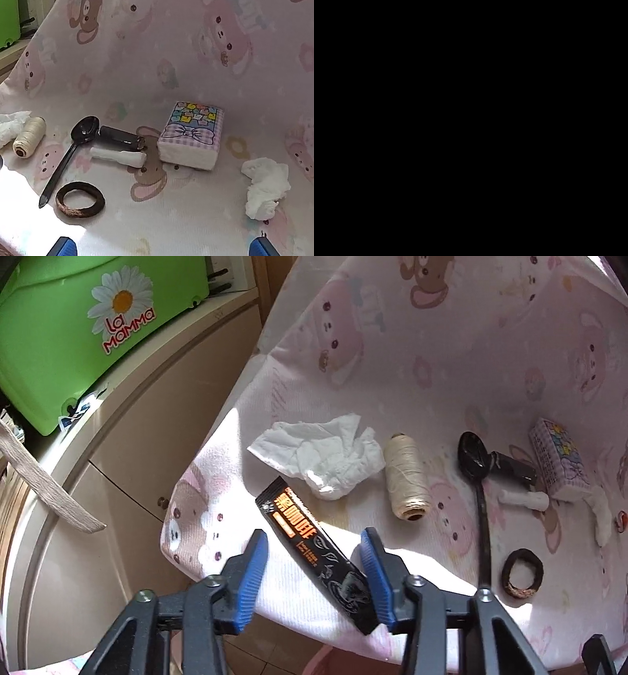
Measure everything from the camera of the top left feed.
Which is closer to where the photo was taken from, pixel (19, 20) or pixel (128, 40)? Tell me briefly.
Should be pixel (128, 40).
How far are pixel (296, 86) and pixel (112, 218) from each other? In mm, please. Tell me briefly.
Best guess: 213 millimeters.
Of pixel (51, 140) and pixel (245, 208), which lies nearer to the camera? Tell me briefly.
Should be pixel (245, 208).
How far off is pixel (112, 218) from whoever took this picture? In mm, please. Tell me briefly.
The camera is 176 millimeters from pixel (112, 218).
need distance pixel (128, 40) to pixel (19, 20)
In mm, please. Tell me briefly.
I'd say 482 millimeters.
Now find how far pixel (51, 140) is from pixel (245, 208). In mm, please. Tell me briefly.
The distance is about 213 millimeters.
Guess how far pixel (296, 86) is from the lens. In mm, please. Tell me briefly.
Roughly 216 millimeters.
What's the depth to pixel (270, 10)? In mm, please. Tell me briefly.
It's about 190 millimeters away.
